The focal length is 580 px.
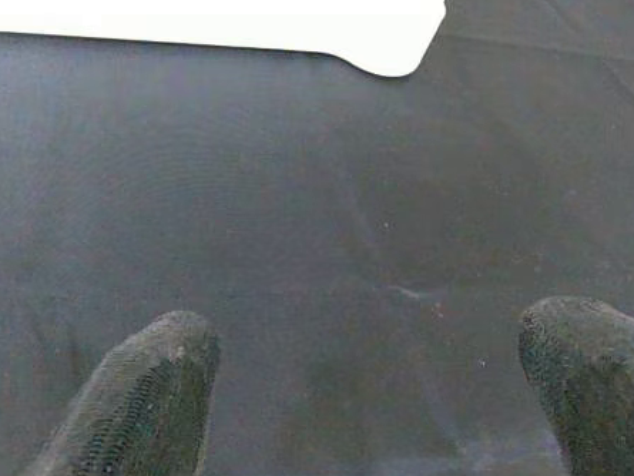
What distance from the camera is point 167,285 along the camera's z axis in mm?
234

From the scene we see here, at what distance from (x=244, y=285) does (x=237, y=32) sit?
16.0cm

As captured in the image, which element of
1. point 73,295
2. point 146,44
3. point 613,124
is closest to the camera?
point 73,295

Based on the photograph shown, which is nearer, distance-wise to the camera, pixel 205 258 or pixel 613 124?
pixel 205 258

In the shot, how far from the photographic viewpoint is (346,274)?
263mm

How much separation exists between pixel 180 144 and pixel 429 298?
0.14 meters

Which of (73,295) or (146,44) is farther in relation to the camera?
(146,44)

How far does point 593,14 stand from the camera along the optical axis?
0.53 m

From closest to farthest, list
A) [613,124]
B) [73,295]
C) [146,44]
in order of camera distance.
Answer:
[73,295] < [146,44] < [613,124]

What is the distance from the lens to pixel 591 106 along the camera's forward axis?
0.43m

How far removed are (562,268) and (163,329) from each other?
263mm

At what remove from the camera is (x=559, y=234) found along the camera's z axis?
1.052 ft

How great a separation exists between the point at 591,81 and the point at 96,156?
1.245ft

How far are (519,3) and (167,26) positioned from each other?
1.072 feet

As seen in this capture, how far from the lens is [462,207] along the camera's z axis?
31.3 centimetres

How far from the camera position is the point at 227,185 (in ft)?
0.90

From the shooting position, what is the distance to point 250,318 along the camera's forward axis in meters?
0.23

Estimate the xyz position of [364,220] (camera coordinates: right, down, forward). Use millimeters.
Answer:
(23, -9, 287)

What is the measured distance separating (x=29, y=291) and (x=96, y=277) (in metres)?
0.02

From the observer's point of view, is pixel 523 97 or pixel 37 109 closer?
pixel 37 109

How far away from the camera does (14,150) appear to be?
25.1 cm

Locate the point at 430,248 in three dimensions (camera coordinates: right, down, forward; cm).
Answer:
(5.7, 0.5, 28.8)

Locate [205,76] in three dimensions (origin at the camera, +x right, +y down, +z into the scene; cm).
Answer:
(-5.8, -8.5, 31.3)
